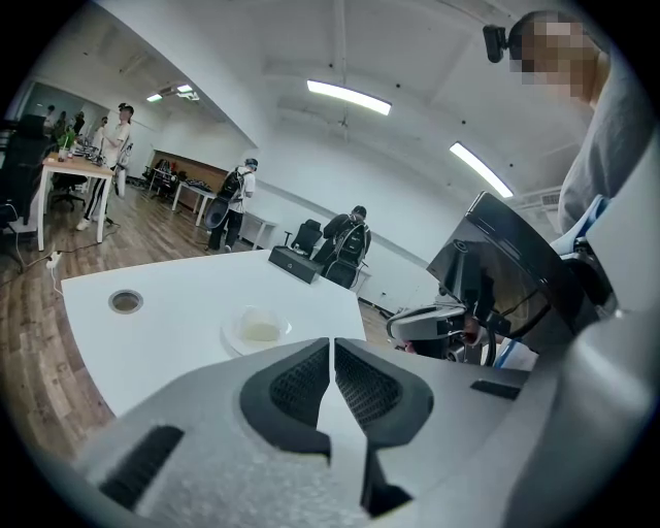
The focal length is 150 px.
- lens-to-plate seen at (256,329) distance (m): 0.3
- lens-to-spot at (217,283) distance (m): 0.4
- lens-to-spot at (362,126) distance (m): 2.4
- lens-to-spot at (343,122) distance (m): 2.2
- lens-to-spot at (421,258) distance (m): 2.9
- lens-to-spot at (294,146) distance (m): 2.8
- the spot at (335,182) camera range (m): 2.9
